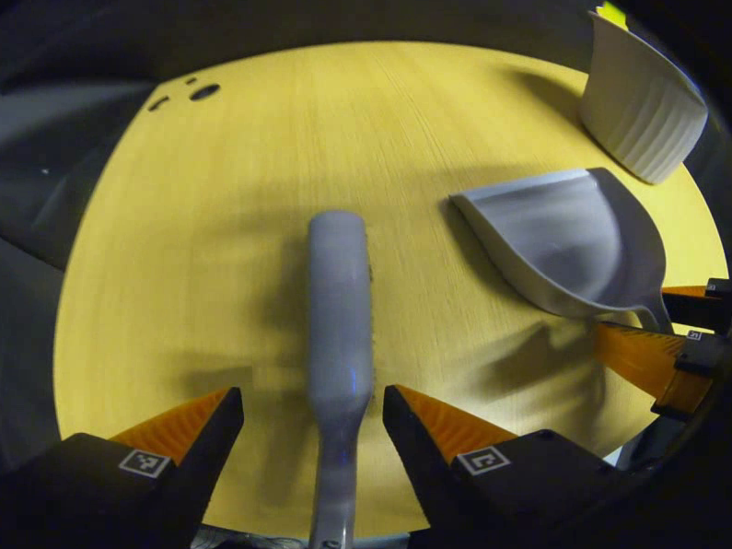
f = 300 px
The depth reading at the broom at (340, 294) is 151mm.
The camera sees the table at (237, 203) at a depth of 235mm.
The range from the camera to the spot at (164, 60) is 271mm.
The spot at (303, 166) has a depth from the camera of 249mm.
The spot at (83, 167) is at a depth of 333mm.
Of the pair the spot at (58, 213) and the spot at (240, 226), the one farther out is the spot at (58, 213).
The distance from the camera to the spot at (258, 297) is 205mm.
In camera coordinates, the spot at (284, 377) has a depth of 185mm.
